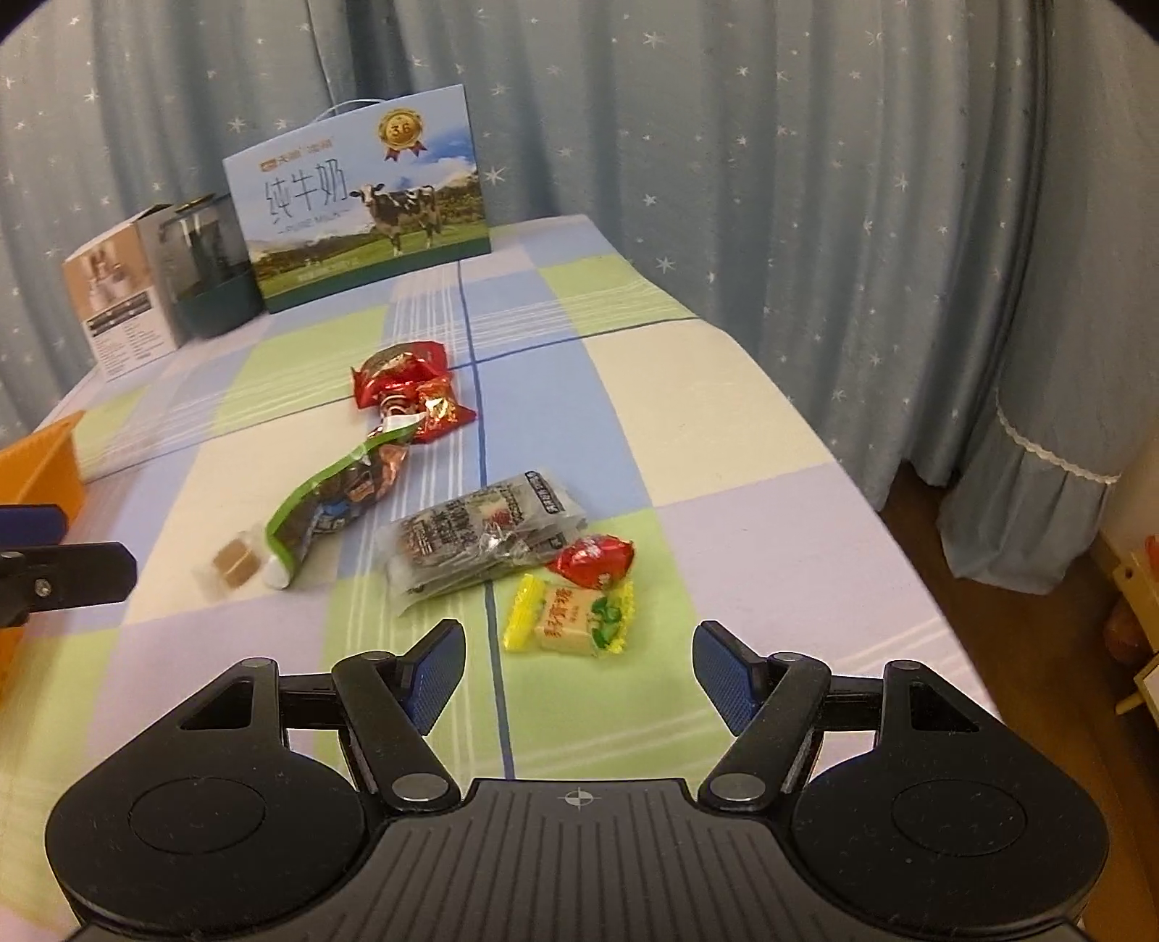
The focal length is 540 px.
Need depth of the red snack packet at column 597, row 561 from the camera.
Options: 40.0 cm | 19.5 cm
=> 19.5 cm
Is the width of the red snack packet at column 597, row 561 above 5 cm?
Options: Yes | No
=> No
